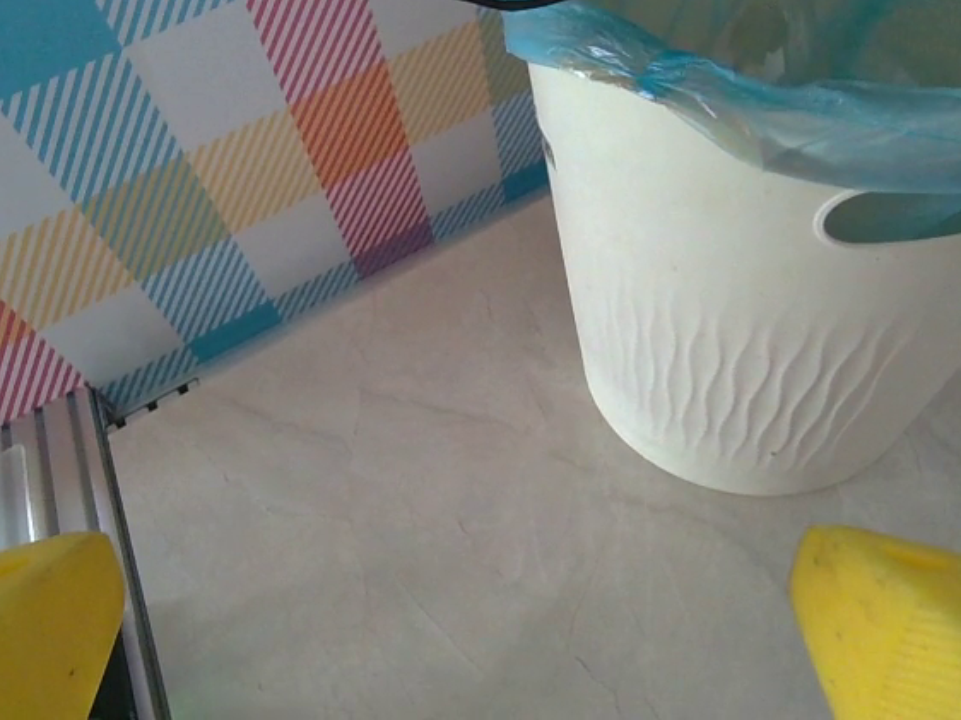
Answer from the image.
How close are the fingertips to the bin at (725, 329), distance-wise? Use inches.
9.1
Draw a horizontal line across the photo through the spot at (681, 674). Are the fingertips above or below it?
above
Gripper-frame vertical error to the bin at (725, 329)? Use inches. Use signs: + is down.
2.4
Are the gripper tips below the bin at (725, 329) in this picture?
yes
